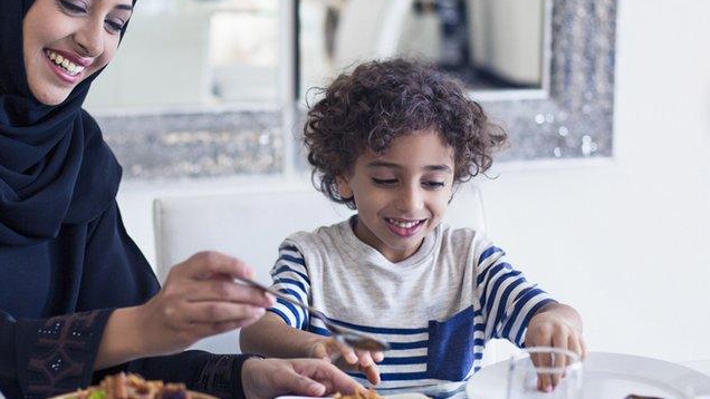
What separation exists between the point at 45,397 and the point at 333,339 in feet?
1.34

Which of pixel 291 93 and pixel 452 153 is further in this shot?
pixel 291 93

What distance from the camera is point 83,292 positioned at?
5.82ft

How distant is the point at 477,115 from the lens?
75.4 inches

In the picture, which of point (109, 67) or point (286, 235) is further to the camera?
point (109, 67)

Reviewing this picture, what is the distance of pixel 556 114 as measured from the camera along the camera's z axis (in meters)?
3.06

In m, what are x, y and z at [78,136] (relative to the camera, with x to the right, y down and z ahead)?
(-0.45, -0.10, 1.81)

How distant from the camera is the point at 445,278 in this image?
71.1 inches

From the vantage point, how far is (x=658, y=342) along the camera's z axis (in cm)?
324

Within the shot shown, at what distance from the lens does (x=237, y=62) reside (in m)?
2.79

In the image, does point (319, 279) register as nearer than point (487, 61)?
Yes

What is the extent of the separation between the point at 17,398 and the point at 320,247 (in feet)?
2.05

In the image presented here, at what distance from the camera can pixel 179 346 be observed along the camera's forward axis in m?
1.22

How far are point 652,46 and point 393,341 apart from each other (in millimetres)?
1734

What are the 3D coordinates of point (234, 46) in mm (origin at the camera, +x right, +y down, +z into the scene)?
(-300, -384, 2774)

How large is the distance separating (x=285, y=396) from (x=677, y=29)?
2.20 meters

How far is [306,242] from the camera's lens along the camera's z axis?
5.91ft

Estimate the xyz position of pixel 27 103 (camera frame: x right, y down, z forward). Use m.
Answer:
(-0.50, -0.15, 1.69)

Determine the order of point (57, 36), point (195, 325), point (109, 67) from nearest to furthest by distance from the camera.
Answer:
point (195, 325) < point (57, 36) < point (109, 67)

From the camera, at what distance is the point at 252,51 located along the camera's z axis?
279 centimetres

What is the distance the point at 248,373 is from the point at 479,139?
657mm

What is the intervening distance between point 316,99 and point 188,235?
1.02m

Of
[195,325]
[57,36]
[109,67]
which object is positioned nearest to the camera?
[195,325]
